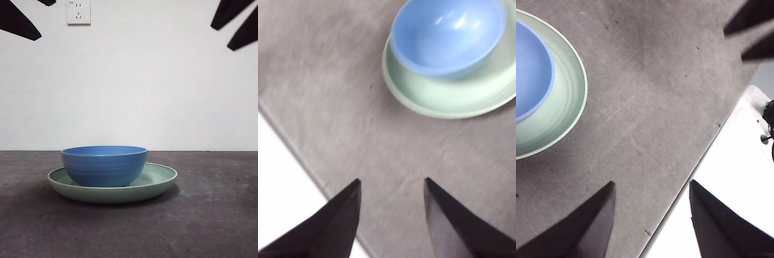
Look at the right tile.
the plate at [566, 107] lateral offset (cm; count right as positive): -11.1
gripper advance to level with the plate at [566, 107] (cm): 19.3
